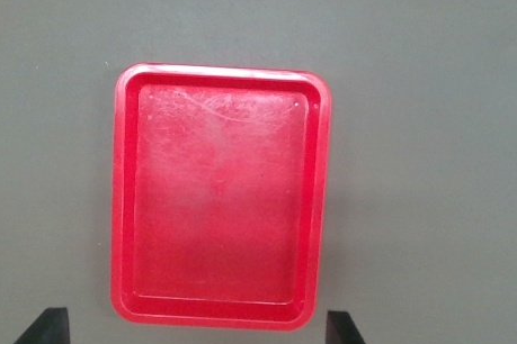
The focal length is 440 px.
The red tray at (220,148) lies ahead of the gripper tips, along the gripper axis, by 41.0 centimeters.
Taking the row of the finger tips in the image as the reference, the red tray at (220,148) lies above it.
